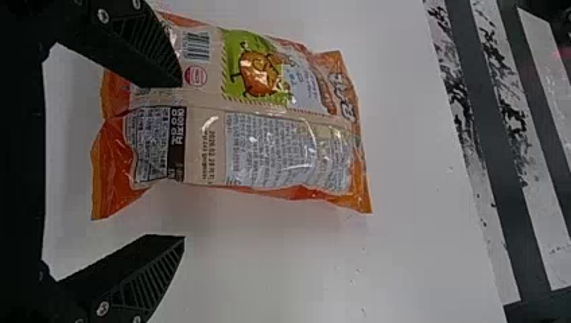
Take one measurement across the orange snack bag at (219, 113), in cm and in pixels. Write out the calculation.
True size ≈ 20.4 cm
Edges: (104, 117), (357, 110)
Size in the image = √((357 - 104)² + (117 - 110)²) = 253 px
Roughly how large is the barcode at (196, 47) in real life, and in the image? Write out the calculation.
True size ≈ 1.8 cm
Edges: (182, 47), (209, 47)
Size in the image = 209 - 182 = 27 px
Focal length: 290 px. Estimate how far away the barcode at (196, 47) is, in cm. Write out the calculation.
Distance = focal length · true size / size in the image = 290 · 1.8 / 27 = 19.3 cm
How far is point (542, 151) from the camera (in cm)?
209.3
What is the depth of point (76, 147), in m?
0.210
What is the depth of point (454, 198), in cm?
37.8
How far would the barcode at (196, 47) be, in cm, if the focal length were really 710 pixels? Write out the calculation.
Distance = focal length · true size / size in the image = 710 · 1.8 / 27 = 47.3 cm
